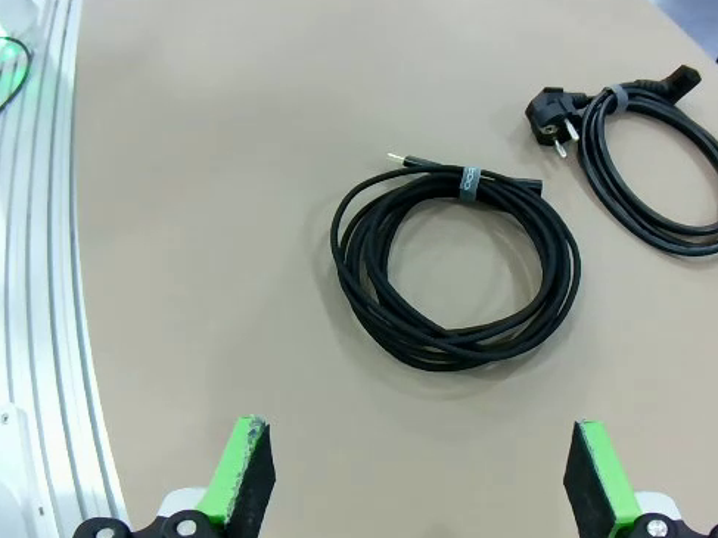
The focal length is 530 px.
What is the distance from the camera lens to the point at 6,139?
0.604 metres

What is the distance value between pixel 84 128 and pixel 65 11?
57.8 cm

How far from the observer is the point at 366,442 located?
268mm

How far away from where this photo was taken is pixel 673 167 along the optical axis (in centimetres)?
35.7

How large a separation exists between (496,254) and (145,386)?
22.5 centimetres

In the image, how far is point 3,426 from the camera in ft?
1.314

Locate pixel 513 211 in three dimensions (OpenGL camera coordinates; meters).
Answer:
(0.096, 0.036, -0.321)

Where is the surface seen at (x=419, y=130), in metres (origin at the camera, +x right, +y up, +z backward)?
(0.043, 0.100, -0.374)

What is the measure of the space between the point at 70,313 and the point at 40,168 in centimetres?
22.2

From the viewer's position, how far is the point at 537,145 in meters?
0.367

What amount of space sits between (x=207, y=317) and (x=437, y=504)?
0.167m

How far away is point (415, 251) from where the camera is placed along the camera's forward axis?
1.063 ft

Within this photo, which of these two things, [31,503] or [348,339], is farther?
[31,503]

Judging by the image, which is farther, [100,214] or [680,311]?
[100,214]

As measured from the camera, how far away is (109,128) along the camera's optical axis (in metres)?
0.389

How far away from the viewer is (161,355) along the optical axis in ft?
0.965

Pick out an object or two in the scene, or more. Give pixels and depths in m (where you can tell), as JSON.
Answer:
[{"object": "tan tabletop", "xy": [208, 83], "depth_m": 0.409}, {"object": "power cable", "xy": [608, 99]}]

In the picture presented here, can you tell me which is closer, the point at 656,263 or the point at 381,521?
the point at 381,521
